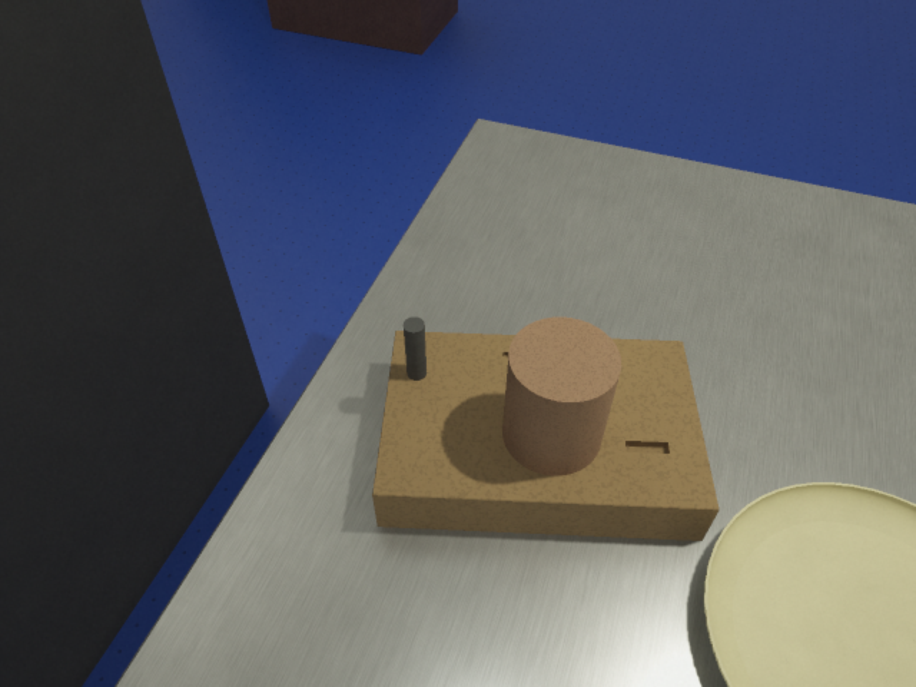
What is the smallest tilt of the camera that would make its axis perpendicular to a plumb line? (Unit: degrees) ~48 degrees
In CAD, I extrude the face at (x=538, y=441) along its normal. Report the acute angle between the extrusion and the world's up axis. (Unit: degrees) ~90 degrees
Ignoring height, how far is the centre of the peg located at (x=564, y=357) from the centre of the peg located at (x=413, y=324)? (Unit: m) ~0.086 metres
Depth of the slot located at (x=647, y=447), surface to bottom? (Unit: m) ~0.005 metres
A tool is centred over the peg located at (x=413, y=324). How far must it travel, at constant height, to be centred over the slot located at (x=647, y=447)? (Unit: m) ~0.136 metres
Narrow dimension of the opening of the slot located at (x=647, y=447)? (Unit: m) ~0.007 metres
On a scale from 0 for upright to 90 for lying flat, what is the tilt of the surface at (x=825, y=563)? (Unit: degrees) ~90 degrees
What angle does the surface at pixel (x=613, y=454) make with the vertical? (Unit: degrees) ~90 degrees
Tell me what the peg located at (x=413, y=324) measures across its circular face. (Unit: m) ~0.012 metres
